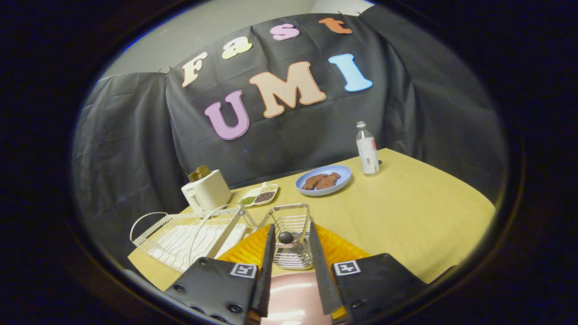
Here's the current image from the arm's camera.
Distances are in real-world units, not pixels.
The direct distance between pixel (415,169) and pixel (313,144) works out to 55.3 centimeters.
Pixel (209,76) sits 72.6 centimeters from the camera.
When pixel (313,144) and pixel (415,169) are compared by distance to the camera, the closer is pixel (415,169).
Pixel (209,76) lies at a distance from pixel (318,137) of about 92.3 centimeters.
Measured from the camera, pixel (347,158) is 77.5 centimeters away.
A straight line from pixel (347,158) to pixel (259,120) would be 55.8 centimeters long.
